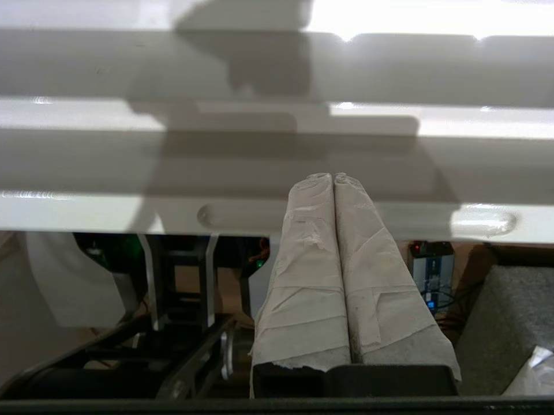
From where the picture was taken, the spot at pixel x=34, y=346 is about 40 inches away.
The range from the camera to the spot at pixel x=500, y=296 is 29 inches.
Given the spot at pixel x=24, y=331 and the spot at pixel x=86, y=305, the farther one from the lens is the spot at pixel x=24, y=331.
